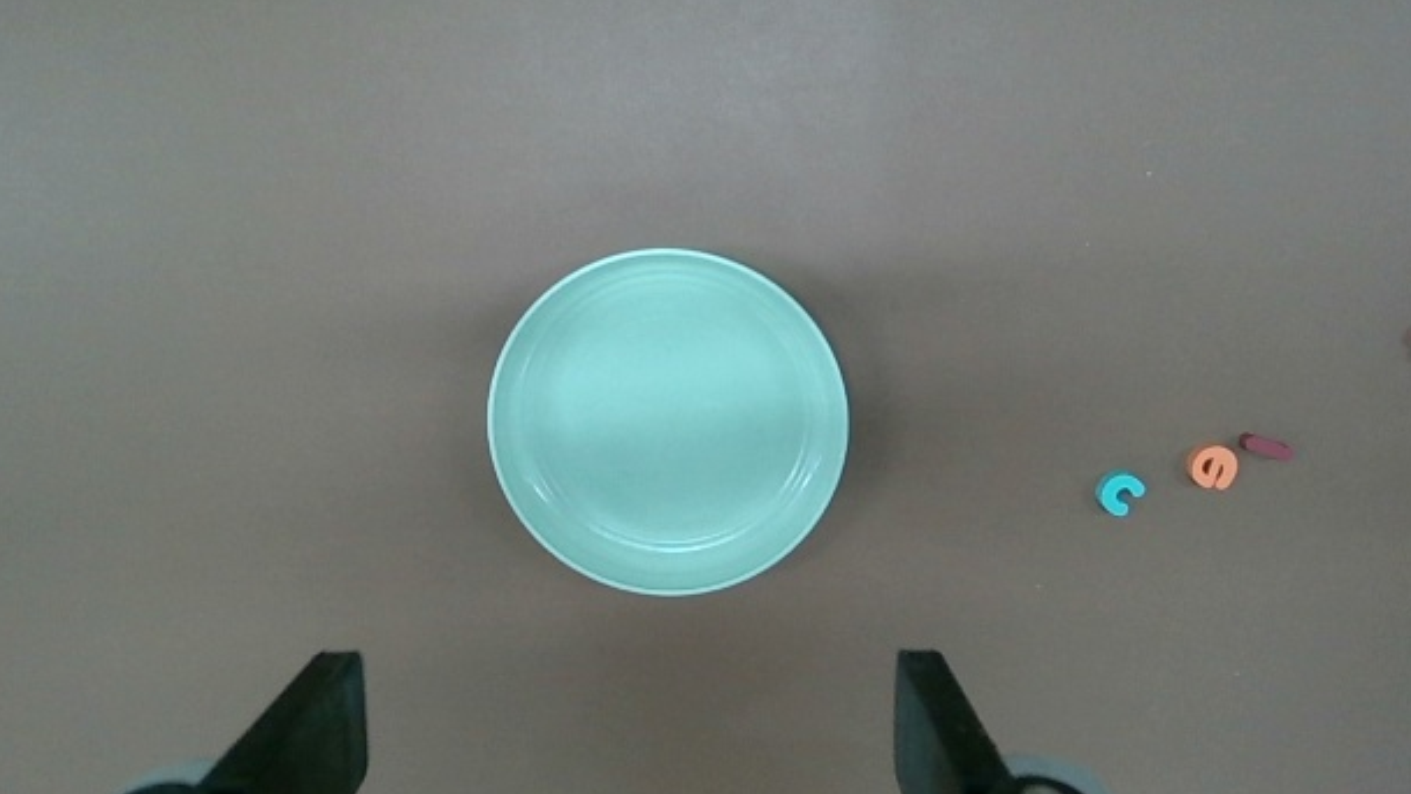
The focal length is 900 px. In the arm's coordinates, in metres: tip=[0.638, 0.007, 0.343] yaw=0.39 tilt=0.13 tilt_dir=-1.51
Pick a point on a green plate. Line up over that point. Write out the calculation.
Green plate: pixel (669, 402)
Going straight down, the gripper lands at: (696, 313)
Gap right in the picture ~ -0.017 m
Gap up in the picture ~ -0.051 m
Picture right, in the arm's axes = (cos(yaw), sin(yaw)) = (cos(0.39), sin(0.39)) = (0.925, 0.380)
Picture up, in the arm's axes = (-sin(yaw), cos(yaw)) = (-0.380, 0.925)
Move = gap right * picture right + gap up * picture up = -0.017 * (0.925, 0.380) + (-0.051) * (-0.380, 0.925) = (0.004, -0.054) m
Goal = tip + move = (0.638, 0.007) + (0.004, -0.054) = (0.642, -0.047) m
Length of the move = sqrt(0.004**2 + (-0.054)**2) = 0.054 m
Lined up already (within 0.02 m)? 0.054 >= 0.02, so no
